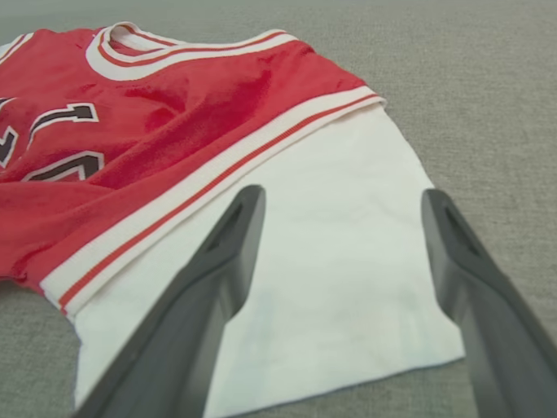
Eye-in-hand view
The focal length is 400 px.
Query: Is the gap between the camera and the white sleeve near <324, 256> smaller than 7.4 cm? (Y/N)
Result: N.
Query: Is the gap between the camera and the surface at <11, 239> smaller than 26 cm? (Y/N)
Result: Y.
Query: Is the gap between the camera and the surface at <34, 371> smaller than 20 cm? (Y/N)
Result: Y.
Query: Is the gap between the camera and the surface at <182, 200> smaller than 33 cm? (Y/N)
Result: Y.
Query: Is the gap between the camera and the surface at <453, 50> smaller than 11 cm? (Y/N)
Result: N.
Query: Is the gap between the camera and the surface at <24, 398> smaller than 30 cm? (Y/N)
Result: Y.
